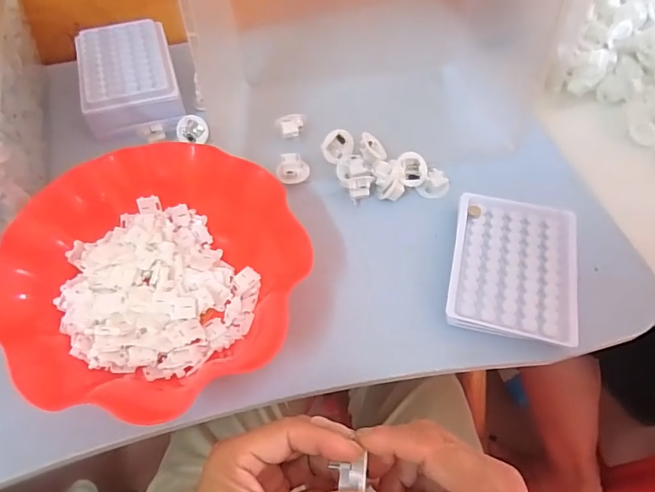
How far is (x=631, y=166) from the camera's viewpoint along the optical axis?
52.8 centimetres

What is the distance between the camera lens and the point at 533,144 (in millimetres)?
466

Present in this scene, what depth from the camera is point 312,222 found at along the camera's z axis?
421mm

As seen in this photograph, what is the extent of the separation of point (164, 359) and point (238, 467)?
0.407ft

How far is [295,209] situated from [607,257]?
0.280 meters

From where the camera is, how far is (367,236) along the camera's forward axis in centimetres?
42.1

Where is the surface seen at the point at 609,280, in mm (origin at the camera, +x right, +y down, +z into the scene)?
(240, 30, 397)

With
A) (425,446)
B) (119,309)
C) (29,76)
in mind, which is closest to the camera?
(425,446)

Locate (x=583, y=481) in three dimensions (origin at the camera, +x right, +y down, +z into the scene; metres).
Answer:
(0.443, 0.409, 0.795)

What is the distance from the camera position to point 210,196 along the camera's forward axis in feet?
1.316

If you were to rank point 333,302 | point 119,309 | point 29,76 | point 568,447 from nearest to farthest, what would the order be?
1. point 119,309
2. point 333,302
3. point 29,76
4. point 568,447

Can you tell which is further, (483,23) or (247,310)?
(483,23)

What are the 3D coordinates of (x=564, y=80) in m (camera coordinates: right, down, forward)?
(0.289, -0.202, 0.574)

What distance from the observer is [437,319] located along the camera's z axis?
375mm

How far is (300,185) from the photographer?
43.8 cm

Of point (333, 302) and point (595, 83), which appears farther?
point (595, 83)

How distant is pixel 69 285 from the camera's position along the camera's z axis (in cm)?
35.2

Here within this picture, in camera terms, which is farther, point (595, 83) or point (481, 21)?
point (595, 83)

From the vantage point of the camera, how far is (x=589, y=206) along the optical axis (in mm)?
433

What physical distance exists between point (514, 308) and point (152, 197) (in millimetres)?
319

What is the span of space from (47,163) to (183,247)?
17.4 centimetres

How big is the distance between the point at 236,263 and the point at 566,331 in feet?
0.885

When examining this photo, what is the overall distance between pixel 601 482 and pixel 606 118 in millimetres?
651
